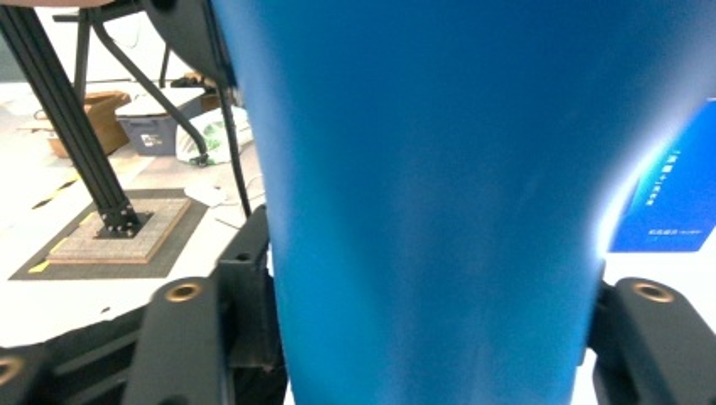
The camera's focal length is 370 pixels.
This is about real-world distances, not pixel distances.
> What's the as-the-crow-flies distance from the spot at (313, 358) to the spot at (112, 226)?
approximately 191.6 centimeters
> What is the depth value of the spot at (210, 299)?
approximately 7.2 centimeters
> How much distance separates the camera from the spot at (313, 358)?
approximately 6.3 centimeters
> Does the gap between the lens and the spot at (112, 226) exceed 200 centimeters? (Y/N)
N
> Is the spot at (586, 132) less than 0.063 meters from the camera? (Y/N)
Y
